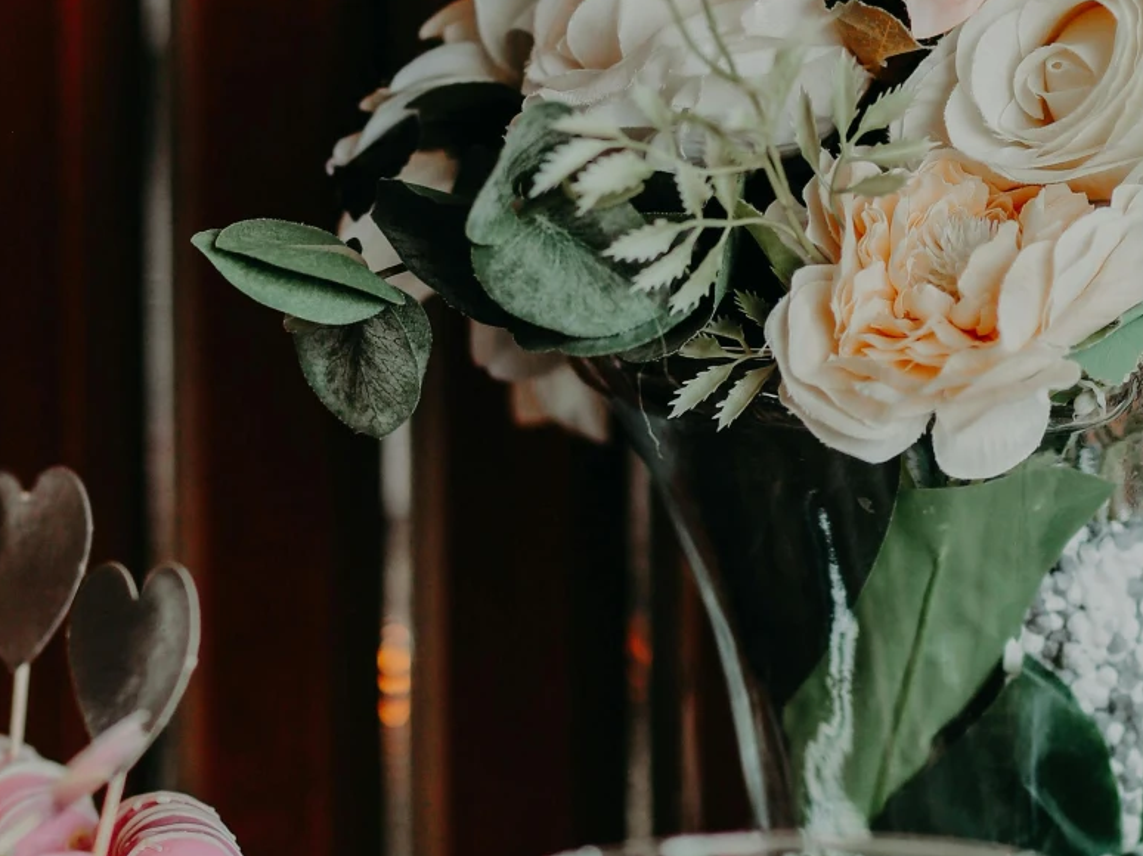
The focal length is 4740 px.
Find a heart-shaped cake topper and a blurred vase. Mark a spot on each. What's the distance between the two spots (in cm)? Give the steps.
Heart-shaped cake topper: pixel (24, 558), depth ≈ 104.2 cm
Blurred vase: pixel (1037, 723), depth ≈ 98.9 cm
Offset across the image ≈ 22.3 cm
Depth offset = 104.2 - 98.9 = 5.3 cm
Distance = sqrt(offset across the image^2 + depth offset^2) = sqrt(22.3^2 + 5.3^2) = 22.9 cm
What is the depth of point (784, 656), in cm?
100.4
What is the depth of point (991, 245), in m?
0.923
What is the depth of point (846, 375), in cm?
92.7
